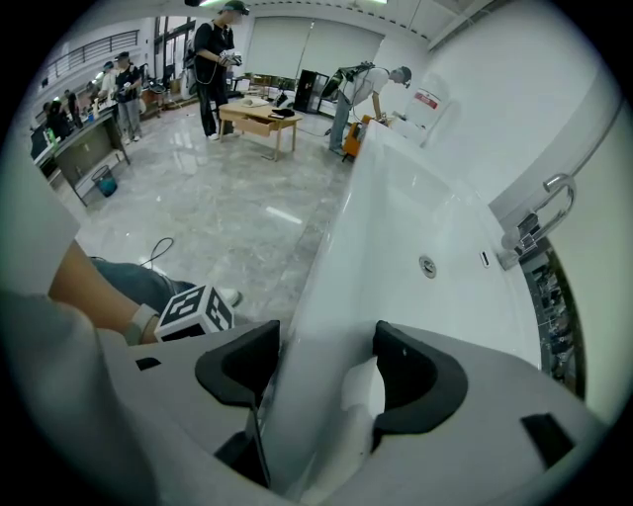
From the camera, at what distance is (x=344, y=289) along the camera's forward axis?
9.4 centimetres

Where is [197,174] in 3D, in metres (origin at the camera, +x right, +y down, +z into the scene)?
(-1.191, -0.743, 1.088)

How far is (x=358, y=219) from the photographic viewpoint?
11.7 centimetres

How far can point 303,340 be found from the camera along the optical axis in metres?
0.074

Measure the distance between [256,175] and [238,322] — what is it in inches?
48.68

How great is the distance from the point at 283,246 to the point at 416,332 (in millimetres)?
948

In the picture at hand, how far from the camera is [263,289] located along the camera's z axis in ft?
2.646

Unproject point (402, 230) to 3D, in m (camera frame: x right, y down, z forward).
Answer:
(0.214, -0.057, 0.370)

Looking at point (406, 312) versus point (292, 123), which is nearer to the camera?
point (406, 312)

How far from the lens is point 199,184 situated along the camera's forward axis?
40.99 inches

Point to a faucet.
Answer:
(538,212)

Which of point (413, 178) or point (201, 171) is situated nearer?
point (413, 178)

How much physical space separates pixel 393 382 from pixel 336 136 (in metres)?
2.352

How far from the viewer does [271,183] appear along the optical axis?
1.231m

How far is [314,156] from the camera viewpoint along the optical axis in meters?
1.642

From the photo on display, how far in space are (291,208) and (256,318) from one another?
2.708 feet

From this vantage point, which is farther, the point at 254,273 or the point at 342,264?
the point at 254,273

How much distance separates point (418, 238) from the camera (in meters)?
0.378
